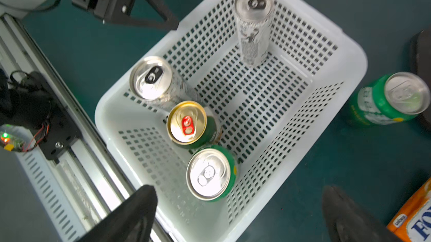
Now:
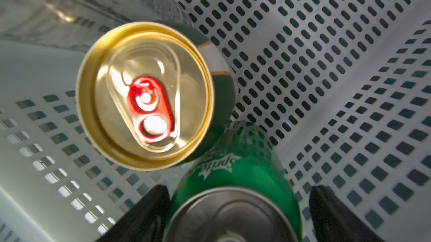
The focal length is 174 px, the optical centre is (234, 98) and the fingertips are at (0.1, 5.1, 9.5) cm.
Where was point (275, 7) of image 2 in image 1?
[241, 90]
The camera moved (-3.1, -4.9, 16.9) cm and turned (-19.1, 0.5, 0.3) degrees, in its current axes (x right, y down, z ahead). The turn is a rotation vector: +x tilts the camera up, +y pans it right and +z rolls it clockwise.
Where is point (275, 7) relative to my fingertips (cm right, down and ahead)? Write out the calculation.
Same point in image 1: (241, 90)
Lens distortion: small
Corrected for the turn = (241, 90) rotated by (19.1, -0.5, -0.3) degrees = (240, 29)
Parallax in x = 240 - 275 = -35 px
Pixels from centre = 240 - 234 = 6 px
Depth = (focal length × move right - pixels from centre × move ahead) / parallax = (174 × (-3.1) - 6 × 16.9) / (-35) = (-539.4 - 101.4) / (-35) = -640.8 / (-35) = 18.3 cm
Right of the camera ≈ 4.3 cm
Down from the camera ≈ -8.9 cm
Offset = (right, down, depth) - fingertips = (4.3, -8.9, 18.3) - (0.1, 5.1, 9.5) = (4.2, -14.0, 8.8) cm
Between the fingers? no
